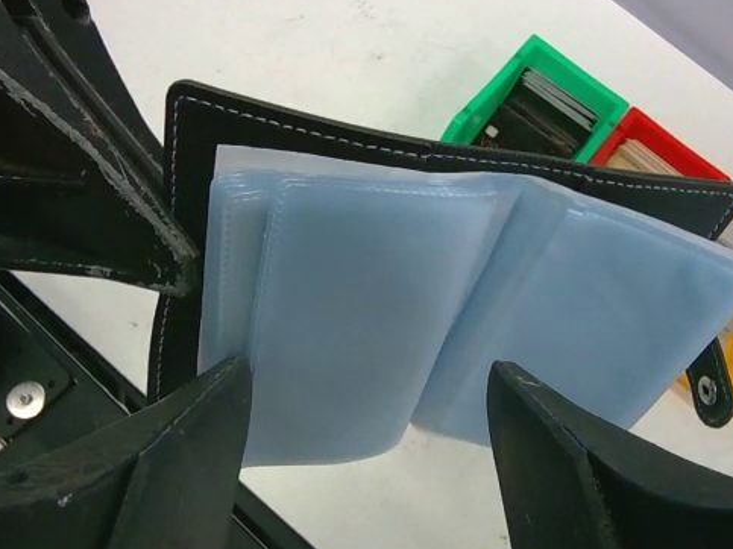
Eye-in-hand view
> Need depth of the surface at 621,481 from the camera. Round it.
7 cm.
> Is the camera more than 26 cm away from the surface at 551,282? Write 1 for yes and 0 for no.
0
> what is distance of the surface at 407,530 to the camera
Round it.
49 cm.
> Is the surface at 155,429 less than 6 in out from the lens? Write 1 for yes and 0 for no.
1
